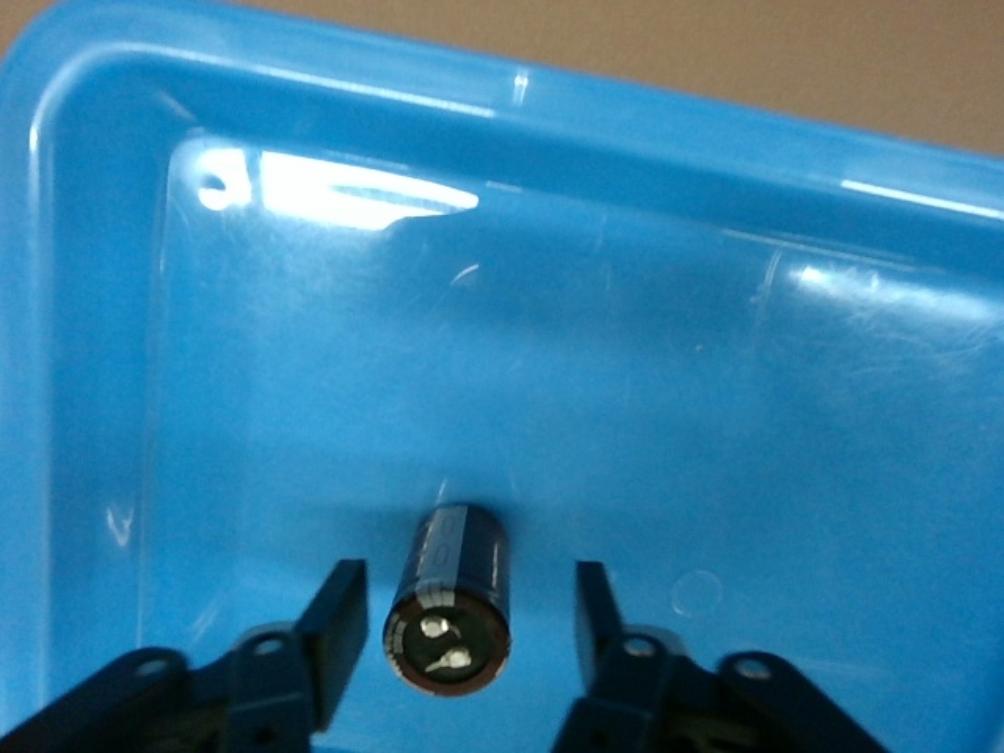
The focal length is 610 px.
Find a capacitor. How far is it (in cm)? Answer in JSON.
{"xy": [451, 587], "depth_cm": 13.9}
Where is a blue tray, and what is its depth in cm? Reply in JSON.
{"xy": [94, 314], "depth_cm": 15.2}
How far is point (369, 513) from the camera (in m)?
0.181
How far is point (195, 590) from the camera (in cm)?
18.7
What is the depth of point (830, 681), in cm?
19.6
